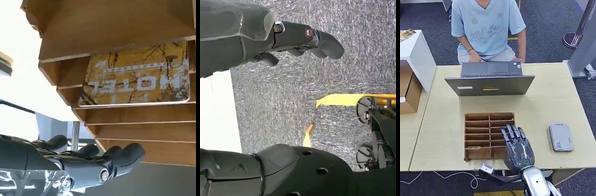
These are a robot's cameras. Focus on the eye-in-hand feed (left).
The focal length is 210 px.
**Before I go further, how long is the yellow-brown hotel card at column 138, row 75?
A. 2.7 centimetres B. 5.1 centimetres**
B

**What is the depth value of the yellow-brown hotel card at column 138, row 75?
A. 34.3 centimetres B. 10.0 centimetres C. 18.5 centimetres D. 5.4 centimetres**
B

